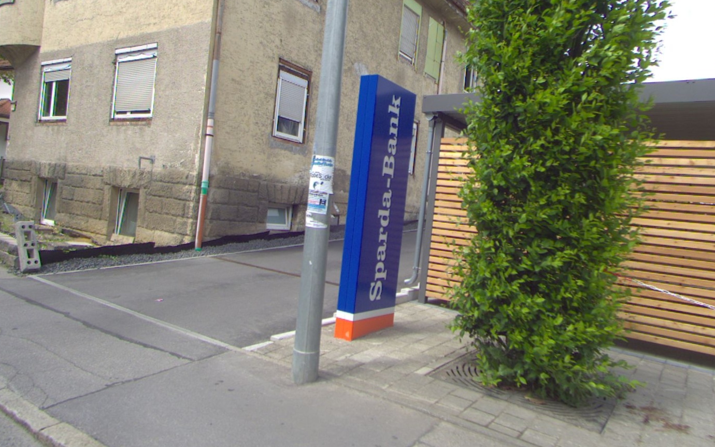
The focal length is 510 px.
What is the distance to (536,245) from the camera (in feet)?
12.7

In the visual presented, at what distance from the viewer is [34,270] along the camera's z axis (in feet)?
23.4

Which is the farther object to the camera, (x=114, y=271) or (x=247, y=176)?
(x=247, y=176)

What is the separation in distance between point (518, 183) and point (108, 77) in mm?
10608

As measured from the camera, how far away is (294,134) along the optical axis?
13798 millimetres

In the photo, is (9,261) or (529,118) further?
(9,261)

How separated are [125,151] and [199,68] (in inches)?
107

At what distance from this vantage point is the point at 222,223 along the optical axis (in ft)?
33.4

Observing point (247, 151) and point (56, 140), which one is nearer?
point (247, 151)

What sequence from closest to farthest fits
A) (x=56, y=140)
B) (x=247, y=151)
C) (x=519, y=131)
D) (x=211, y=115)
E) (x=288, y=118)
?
(x=519, y=131) < (x=211, y=115) < (x=247, y=151) < (x=288, y=118) < (x=56, y=140)

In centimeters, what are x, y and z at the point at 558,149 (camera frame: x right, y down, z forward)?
(145, -52, 370)

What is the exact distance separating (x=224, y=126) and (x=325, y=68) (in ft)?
21.9

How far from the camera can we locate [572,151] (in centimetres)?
359

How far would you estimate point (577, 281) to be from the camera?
12.8 ft

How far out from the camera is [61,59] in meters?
12.7

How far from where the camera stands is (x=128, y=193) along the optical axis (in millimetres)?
11484

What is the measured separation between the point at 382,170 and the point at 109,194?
8.45m

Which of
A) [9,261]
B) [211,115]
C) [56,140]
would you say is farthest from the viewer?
[56,140]

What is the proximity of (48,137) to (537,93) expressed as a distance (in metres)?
13.1

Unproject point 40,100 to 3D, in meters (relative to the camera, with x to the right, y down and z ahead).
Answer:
(-8.42, -3.15, 13.40)

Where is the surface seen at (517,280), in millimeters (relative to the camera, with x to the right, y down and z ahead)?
(1249, 426, 4013)

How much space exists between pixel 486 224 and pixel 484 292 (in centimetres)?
52

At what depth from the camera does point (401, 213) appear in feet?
17.9
